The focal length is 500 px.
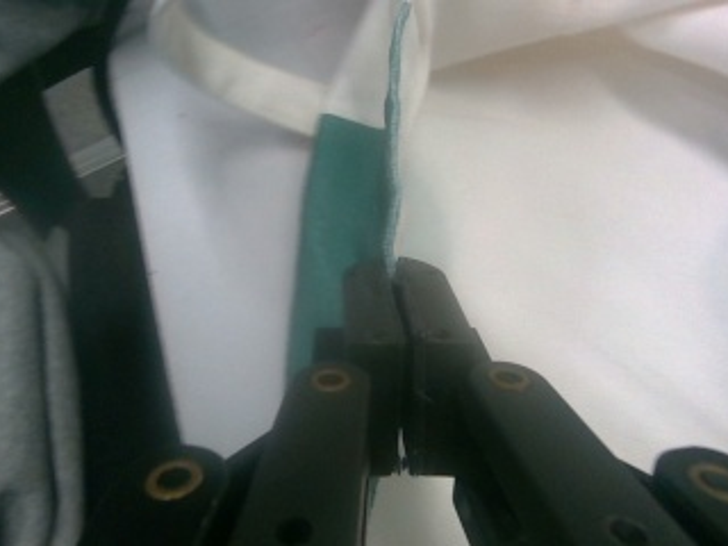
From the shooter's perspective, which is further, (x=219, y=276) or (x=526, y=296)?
(x=219, y=276)

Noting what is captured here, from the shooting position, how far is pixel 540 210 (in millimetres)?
184

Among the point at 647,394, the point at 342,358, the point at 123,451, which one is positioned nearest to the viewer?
the point at 342,358

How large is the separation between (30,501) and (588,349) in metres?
0.231

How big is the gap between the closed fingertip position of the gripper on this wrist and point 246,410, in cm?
8.9

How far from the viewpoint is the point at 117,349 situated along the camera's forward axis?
0.266m

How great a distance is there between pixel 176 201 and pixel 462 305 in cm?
14.2

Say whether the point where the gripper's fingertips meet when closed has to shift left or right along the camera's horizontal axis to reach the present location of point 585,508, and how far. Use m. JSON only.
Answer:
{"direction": "right", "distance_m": 0.018}

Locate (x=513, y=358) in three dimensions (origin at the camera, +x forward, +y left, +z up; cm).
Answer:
(16.2, -4.8, -2.8)

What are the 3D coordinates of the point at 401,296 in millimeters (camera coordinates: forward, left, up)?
(97, -7, -5)

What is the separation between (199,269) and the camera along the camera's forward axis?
208 millimetres

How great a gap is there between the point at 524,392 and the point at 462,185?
0.135 m

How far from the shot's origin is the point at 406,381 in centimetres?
8.2

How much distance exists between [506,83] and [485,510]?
0.190 meters

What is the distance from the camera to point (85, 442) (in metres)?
0.240

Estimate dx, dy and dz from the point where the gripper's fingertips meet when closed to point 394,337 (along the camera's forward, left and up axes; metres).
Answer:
(-0.031, -0.001, -0.004)

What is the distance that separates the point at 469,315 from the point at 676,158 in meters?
0.098

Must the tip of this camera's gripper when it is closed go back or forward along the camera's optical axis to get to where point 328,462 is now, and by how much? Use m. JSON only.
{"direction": "back", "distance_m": 0.056}

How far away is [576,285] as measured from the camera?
0.170m

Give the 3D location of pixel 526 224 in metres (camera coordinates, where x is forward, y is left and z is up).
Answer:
(0.183, -0.059, 0.018)

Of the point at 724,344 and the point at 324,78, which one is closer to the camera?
the point at 724,344

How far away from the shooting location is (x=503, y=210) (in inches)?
7.36

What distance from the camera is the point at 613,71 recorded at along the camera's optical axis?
204 mm

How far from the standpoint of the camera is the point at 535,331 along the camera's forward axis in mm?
165

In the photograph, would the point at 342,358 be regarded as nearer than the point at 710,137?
Yes

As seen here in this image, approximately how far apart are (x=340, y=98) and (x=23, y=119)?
0.975ft

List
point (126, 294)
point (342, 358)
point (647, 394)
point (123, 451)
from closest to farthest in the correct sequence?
point (342, 358) < point (647, 394) < point (123, 451) < point (126, 294)
